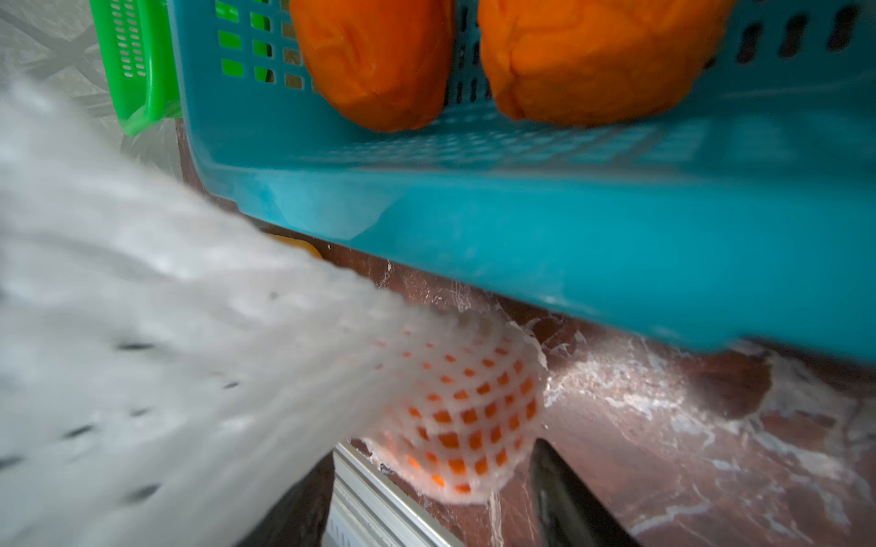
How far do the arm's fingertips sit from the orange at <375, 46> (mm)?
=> 136 mm
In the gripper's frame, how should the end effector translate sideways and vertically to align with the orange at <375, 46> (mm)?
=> Left by 21 mm / up by 108 mm
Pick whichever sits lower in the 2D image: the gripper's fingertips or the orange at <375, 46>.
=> The gripper's fingertips
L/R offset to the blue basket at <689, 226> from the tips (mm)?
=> Right by 27 mm
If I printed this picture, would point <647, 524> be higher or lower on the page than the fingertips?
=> Lower
